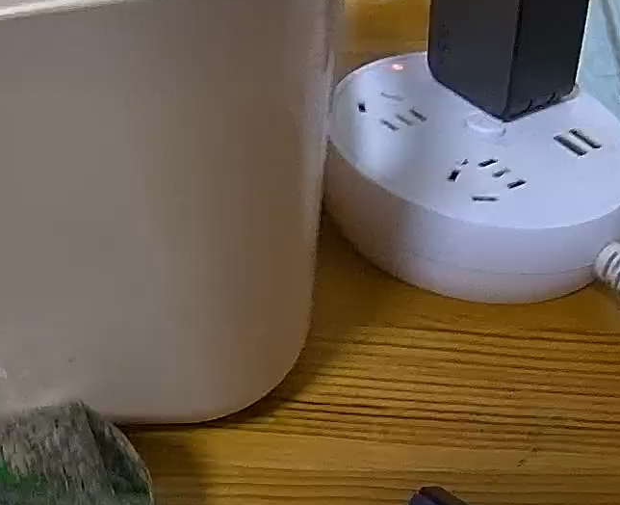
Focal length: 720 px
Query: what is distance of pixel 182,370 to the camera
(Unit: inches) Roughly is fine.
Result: 6in
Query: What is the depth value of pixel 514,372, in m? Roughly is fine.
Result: 0.20m
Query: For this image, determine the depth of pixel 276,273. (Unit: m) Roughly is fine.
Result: 0.15m
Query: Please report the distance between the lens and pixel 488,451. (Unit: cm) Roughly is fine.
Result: 18cm
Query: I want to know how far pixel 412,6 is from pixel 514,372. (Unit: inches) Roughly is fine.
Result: 10in
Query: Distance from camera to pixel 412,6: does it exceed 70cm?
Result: no
